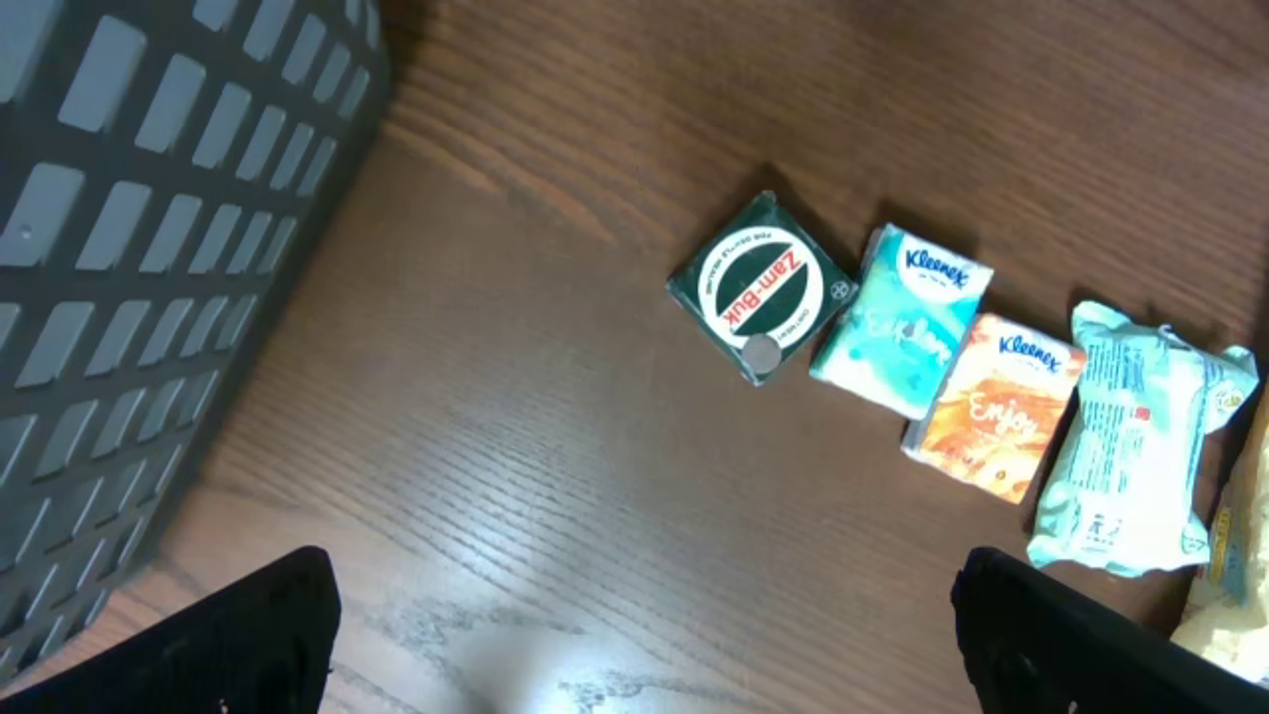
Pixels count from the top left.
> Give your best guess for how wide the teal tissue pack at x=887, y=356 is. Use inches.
That'd be about 2.0in.
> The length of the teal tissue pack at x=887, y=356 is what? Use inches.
I'd say 2.8in.
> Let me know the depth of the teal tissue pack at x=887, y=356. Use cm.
Close to 28.0cm.
